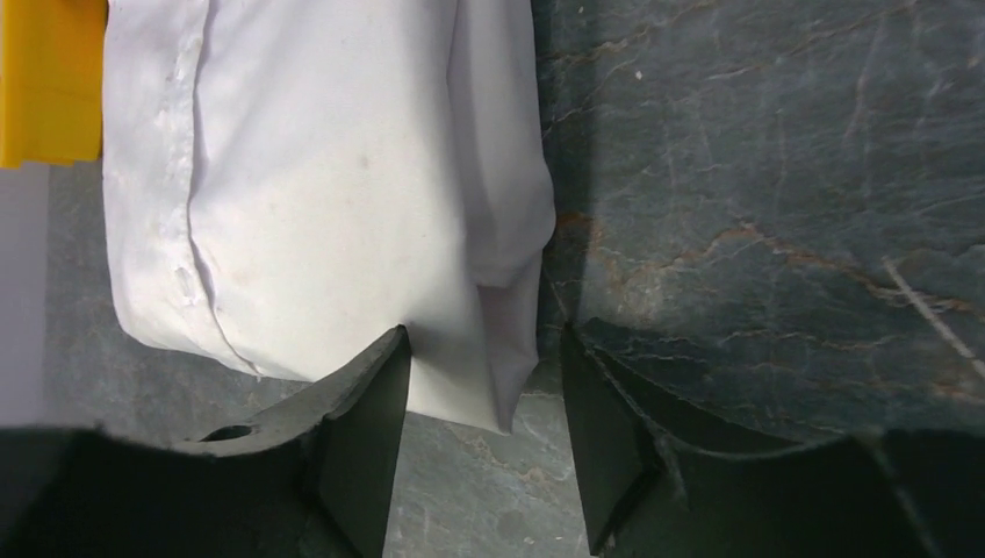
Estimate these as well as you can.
To drag the fabric at pixel column 326, row 179 away from the centre of the photo, which way should it be pulled, right or left?
1) left
2) right

1

Would you be wrong to say the yellow bin at pixel column 52, row 28 is in neither the centre nor the right of the picture?
1) no
2) yes

1

